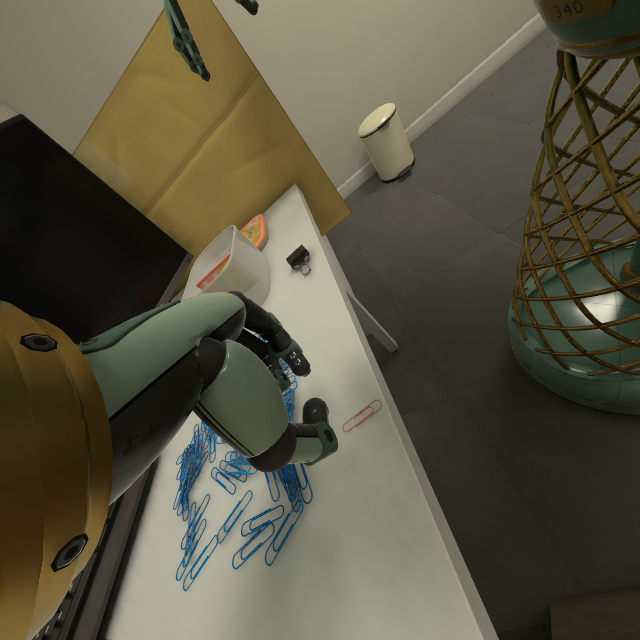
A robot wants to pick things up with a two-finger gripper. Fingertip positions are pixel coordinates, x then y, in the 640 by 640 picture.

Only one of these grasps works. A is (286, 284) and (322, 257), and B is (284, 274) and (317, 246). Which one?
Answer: B

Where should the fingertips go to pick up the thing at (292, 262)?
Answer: [[288, 272], [313, 247]]

